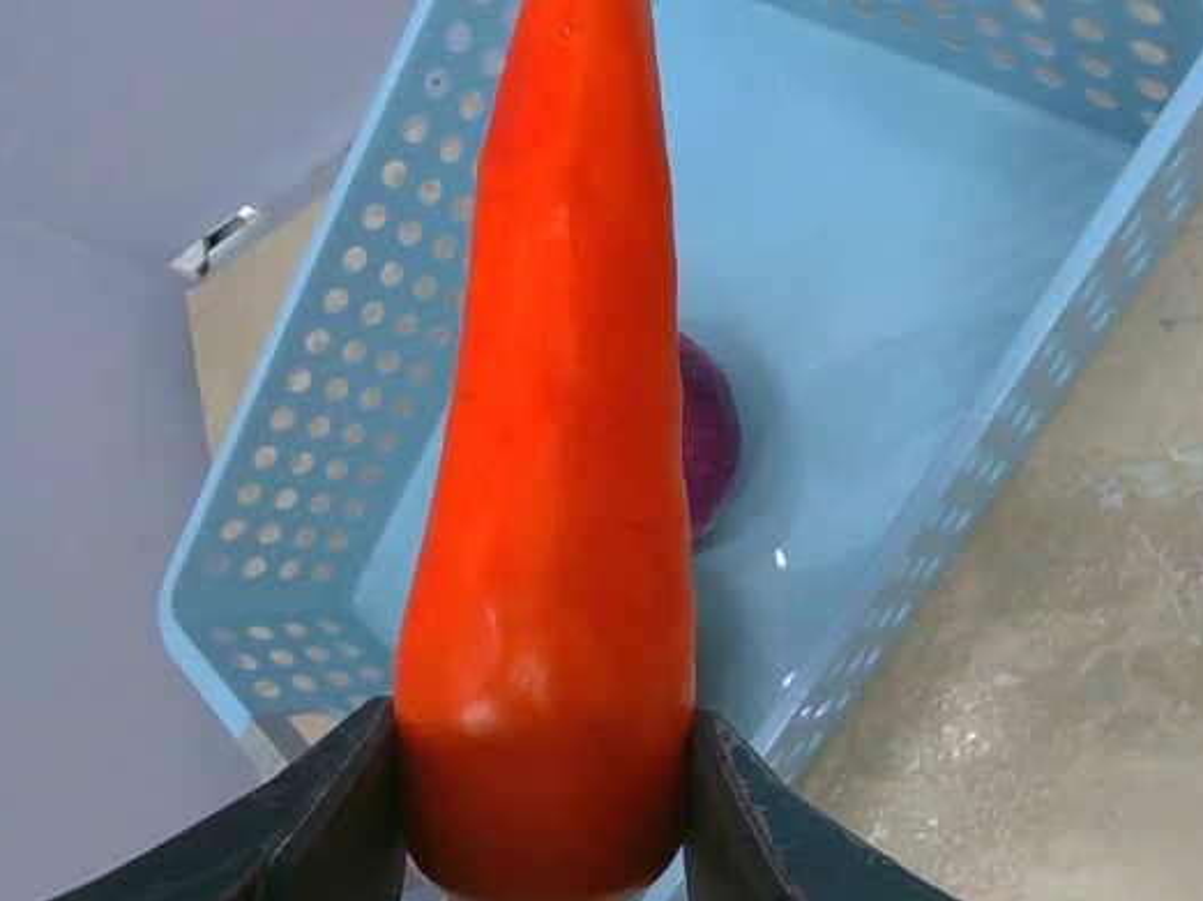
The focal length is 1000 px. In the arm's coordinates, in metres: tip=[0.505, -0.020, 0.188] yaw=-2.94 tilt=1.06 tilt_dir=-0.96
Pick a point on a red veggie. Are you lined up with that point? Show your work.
Red veggie: at (542, 692)
Where the gripper would land if lowered straight down: (803, 696)
Offset right in the picture ≈ 0.016 m (as if seen from straight overhead; perspective puts the point's pixel left of the landing spot)
Offset up in the picture ≈ 0.006 m
Picture right, in the arm's axes = (cos(yaw), sin(yaw)) = (cos(-2.94), sin(-2.94)) = (-0.980, -0.200)
Picture up, in the arm's axes = (-sin(yaw), cos(yaw)) = (0.200, -0.980)
Move = offset right × picture right + offset up × picture up = 0.016 × (-0.980, -0.200) + 0.006 × (0.200, -0.980) = (-0.014, -0.009) m
Target = tip + move = (0.505, -0.020) + (-0.014, -0.009) = (0.491, -0.029) m
Length of the move = √((-0.014)² + (-0.009)²) = 0.017 m
Lined up (within 0.02 m)? 0.017 < 0.02, so yes
